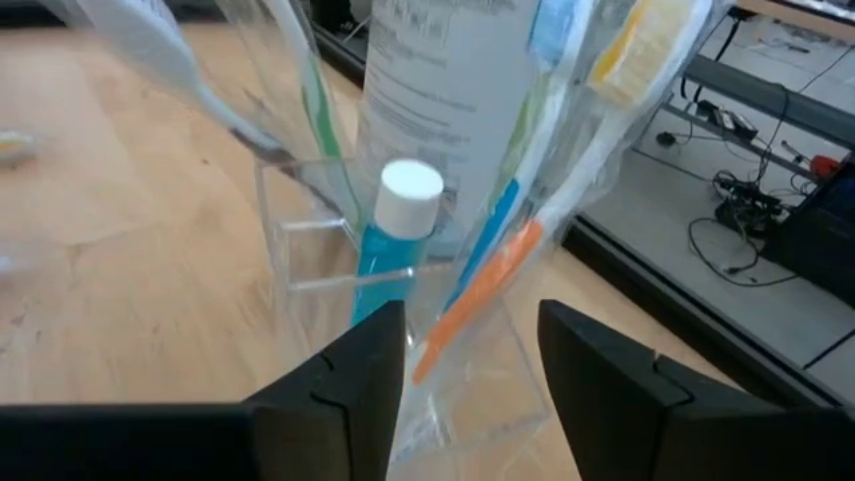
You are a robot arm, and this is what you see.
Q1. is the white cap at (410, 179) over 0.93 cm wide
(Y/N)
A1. Y

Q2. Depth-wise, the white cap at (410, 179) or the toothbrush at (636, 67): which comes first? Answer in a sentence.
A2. Of the white cap at (410, 179) and the toothbrush at (636, 67), nearest the camera position is the toothbrush.

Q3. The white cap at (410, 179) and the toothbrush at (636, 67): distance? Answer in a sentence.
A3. The Euclidean distance from the white cap at (410, 179) to the toothbrush at (636, 67) measures 7.5 cm.

